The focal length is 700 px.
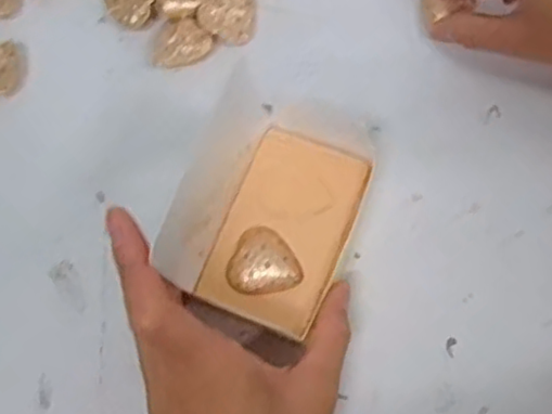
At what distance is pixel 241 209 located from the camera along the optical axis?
34.7cm

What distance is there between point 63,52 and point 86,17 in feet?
0.084

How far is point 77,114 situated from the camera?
16.03 inches

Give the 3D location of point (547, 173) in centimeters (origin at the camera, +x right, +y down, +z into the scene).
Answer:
(14.6, -1.8, 36.9)

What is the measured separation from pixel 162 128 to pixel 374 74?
125 millimetres

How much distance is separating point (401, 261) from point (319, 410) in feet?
0.301

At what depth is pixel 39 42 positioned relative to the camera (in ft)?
1.364

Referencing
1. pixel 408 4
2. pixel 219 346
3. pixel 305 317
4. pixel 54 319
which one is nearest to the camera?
pixel 219 346

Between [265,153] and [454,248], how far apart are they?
11.0cm

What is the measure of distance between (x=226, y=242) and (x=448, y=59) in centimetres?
16.8

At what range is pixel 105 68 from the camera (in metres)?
0.412

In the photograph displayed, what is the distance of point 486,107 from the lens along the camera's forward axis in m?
0.381

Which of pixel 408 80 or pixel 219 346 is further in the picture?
pixel 408 80

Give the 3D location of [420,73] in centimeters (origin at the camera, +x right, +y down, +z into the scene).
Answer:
(8.2, -7.6, 39.1)

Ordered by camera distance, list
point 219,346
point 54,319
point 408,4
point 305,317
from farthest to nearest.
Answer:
point 408,4
point 54,319
point 305,317
point 219,346

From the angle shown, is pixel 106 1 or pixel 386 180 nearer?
pixel 386 180

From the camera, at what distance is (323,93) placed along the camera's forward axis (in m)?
0.387

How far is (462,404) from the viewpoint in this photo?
1.109 ft

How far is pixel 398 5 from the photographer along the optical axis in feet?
1.340

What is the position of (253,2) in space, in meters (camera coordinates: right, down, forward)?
(-0.014, -0.122, 0.409)

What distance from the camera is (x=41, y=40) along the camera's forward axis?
1.367 feet

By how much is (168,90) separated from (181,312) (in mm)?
163
